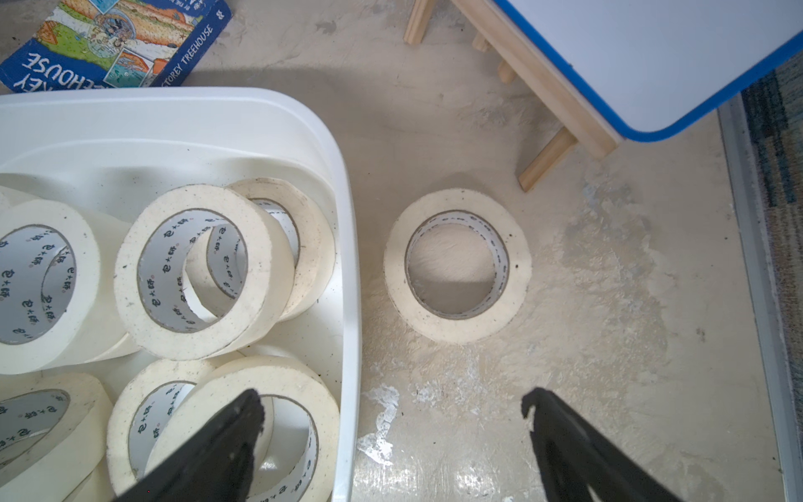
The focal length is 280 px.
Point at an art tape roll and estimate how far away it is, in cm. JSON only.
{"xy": [456, 206], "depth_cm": 22.8}
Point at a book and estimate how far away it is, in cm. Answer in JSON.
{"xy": [101, 44], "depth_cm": 28.9}
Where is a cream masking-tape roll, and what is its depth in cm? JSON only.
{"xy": [76, 231], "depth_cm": 20.7}
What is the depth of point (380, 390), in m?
0.248
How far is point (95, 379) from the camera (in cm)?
24.1
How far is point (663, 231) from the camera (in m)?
0.248
